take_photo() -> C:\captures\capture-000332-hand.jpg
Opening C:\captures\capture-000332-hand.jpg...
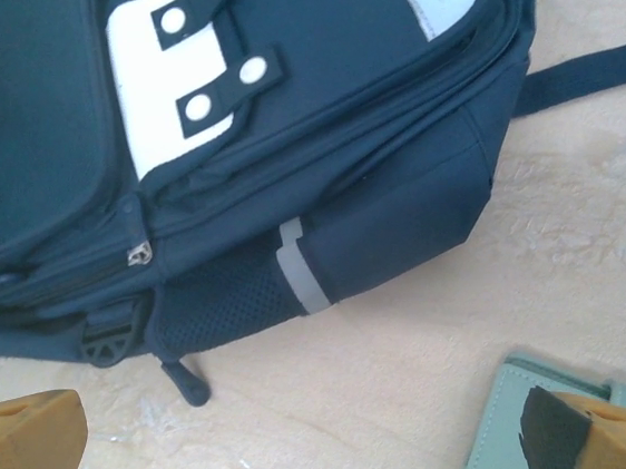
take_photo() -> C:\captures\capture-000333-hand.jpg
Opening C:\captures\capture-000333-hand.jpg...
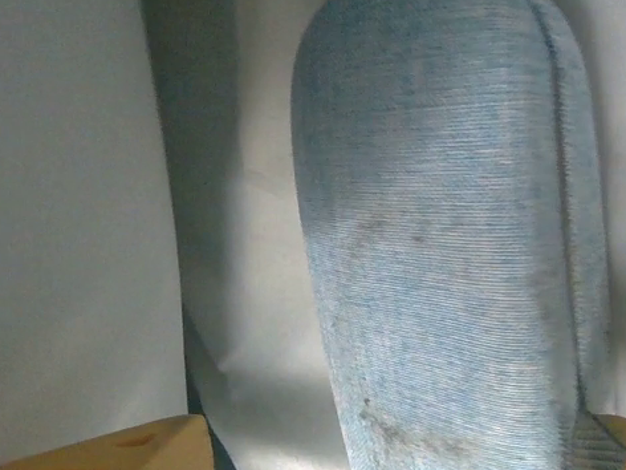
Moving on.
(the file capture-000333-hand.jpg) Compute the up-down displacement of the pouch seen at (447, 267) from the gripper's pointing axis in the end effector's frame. Should be 0.027 m up.
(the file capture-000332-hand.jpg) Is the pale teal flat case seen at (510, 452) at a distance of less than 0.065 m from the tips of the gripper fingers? no
